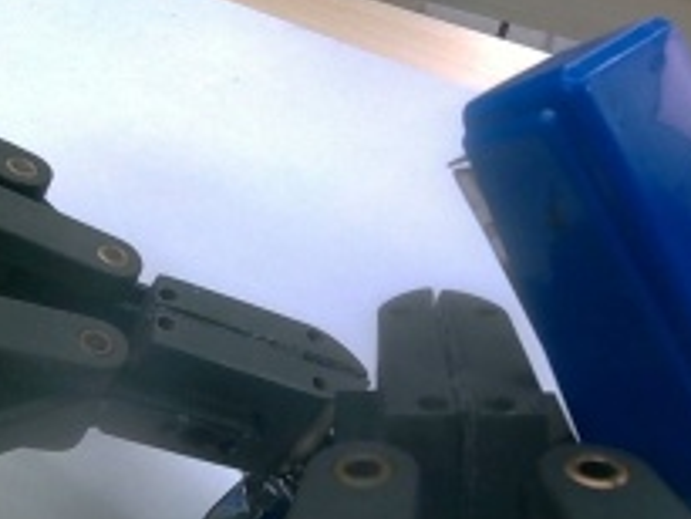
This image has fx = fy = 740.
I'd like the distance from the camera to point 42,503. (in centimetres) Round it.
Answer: 16 cm
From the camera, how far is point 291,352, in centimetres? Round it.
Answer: 12 cm
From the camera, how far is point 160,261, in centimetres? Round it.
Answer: 23 cm
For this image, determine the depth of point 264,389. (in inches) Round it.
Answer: 5 in
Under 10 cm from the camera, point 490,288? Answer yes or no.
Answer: No
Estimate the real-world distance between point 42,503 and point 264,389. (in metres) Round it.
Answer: 0.08 m
